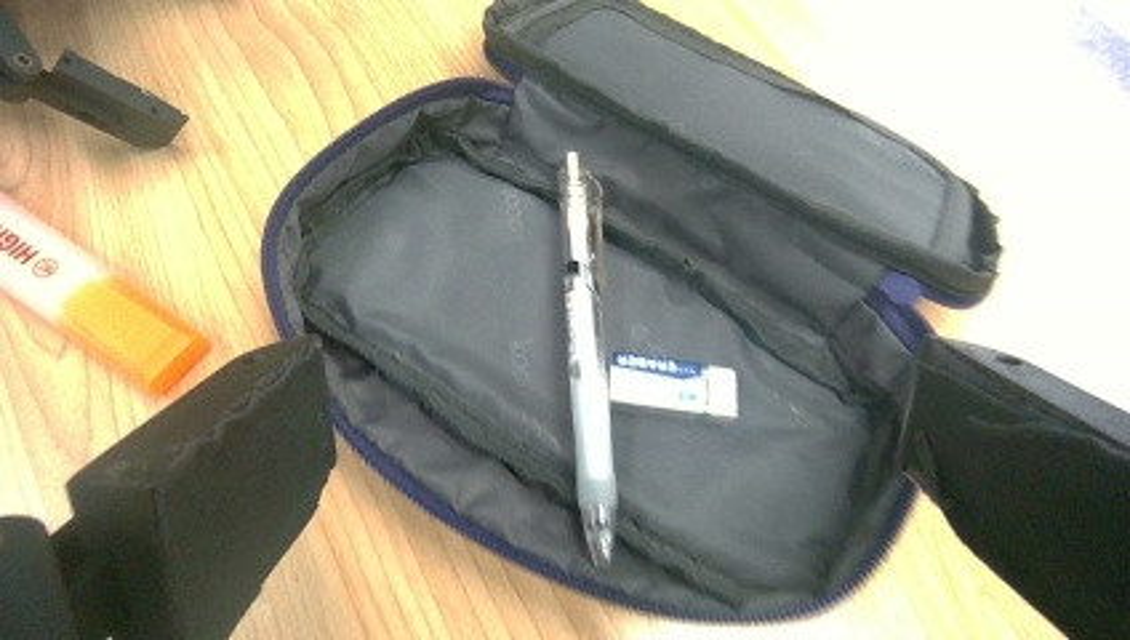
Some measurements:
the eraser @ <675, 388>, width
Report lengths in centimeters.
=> My estimate is 1.6 cm.
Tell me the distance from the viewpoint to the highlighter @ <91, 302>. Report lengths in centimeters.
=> About 18.9 cm.
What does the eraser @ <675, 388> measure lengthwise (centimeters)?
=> It measures roughly 4.2 cm.
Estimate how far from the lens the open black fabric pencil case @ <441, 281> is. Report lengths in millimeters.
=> Its depth is about 207 mm.
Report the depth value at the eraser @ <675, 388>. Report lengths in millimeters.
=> Its depth is about 191 mm.
